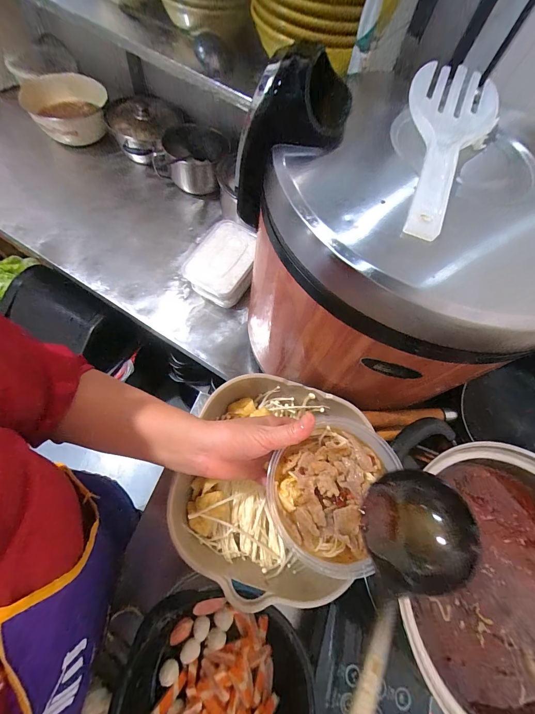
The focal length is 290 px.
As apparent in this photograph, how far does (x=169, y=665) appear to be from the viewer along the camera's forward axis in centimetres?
33.1

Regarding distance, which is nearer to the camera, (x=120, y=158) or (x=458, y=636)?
(x=458, y=636)

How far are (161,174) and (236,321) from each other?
1.519 ft

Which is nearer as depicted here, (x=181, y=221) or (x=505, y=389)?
(x=505, y=389)

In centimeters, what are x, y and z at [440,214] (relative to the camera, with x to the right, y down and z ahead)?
(13.7, -11.3, 23.1)

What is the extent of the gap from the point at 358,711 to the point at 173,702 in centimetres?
27.6

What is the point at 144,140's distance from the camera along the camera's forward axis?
0.729 m

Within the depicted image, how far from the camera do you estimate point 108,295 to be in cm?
62.0

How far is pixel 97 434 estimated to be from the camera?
31.0 centimetres

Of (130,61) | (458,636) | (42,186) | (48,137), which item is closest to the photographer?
(458,636)

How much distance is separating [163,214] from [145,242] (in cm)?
9.2

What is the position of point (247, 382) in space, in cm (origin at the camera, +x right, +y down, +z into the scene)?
(-2.7, 3.5, 40.2)

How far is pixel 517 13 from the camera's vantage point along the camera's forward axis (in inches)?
15.30

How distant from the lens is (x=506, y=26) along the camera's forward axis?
40.4 centimetres

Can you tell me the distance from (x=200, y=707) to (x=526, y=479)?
47.2cm

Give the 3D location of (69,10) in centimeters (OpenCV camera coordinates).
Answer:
(-40.9, -71.8, 60.5)

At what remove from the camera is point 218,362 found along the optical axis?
0.597 meters

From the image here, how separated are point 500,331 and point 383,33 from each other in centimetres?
41.8

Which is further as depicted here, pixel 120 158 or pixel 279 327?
pixel 120 158

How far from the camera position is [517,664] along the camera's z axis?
30.3cm

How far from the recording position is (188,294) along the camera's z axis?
0.640m

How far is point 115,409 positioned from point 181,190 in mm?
659

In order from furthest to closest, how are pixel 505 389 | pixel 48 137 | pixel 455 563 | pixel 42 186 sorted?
1. pixel 42 186
2. pixel 48 137
3. pixel 505 389
4. pixel 455 563
